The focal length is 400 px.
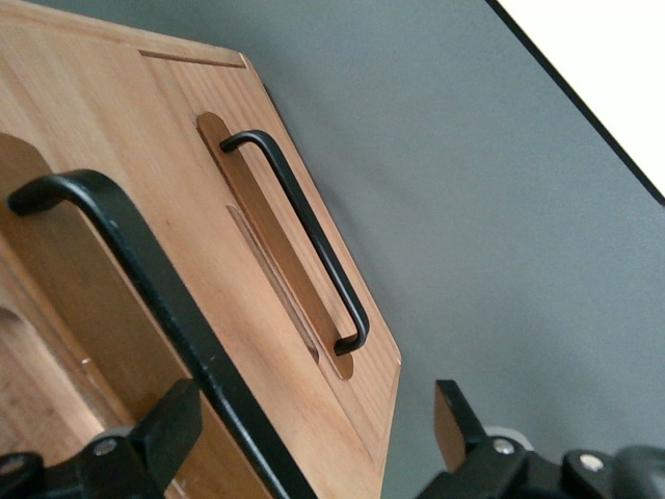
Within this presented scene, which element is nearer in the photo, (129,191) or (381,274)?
(129,191)

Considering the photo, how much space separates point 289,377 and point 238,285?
0.06 metres

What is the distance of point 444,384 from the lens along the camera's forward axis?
13.4cm

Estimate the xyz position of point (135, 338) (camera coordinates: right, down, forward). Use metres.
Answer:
(-0.065, 0.028, 0.127)

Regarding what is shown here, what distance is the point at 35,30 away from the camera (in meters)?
0.16

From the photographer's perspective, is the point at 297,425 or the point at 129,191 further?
the point at 297,425

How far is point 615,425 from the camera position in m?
0.40

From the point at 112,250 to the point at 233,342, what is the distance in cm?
9.1

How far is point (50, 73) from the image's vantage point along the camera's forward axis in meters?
0.16

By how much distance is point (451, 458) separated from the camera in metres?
0.11

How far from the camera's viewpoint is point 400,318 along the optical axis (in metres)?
0.42

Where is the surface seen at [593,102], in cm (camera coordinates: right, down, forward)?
(20.2, -11.6, 31.2)

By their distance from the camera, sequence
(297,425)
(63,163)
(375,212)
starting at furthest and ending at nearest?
(375,212) → (297,425) → (63,163)

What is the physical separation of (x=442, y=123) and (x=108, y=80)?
0.841 feet

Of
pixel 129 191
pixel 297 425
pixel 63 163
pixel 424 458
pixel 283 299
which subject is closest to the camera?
pixel 63 163

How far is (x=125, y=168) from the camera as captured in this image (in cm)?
17.3

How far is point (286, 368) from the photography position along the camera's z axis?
0.22 m

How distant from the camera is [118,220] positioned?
0.375 feet

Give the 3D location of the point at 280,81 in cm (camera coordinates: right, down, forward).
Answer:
(-5.3, -15.5, 36.8)

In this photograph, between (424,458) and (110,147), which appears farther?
(424,458)

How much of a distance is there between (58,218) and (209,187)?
0.11 metres

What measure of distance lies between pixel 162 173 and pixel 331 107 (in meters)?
0.21
